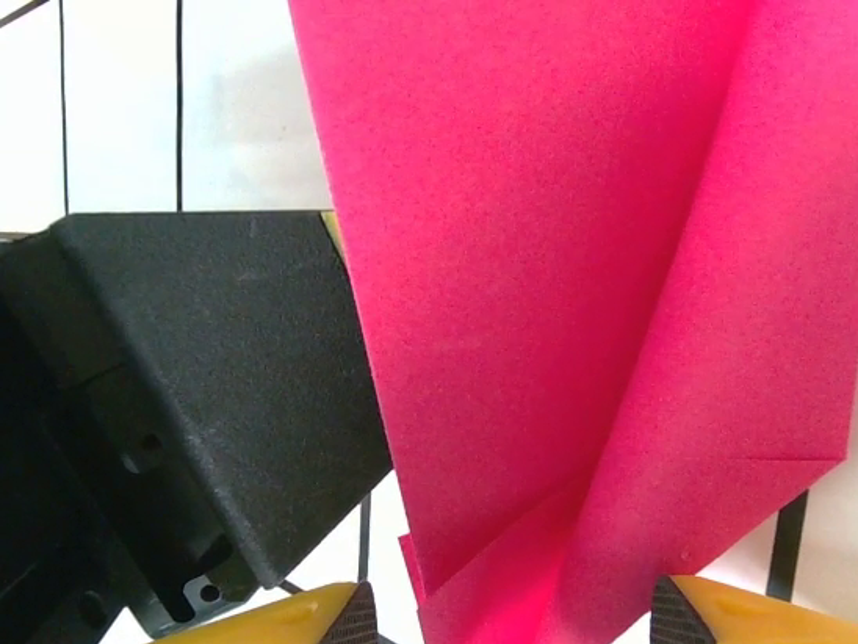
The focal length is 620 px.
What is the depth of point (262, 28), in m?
0.17
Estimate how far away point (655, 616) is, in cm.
9.3
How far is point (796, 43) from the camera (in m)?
0.08
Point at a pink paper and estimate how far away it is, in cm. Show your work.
Pixel: (603, 204)
Edge pixels: (374, 376), (854, 376)
Span in pixels = 854 - 374 = 480 px
Real span: about 6.9 cm
Distance = focal length * real span / span in pixels = 620 * 6.9 / 480 = 8.9 cm
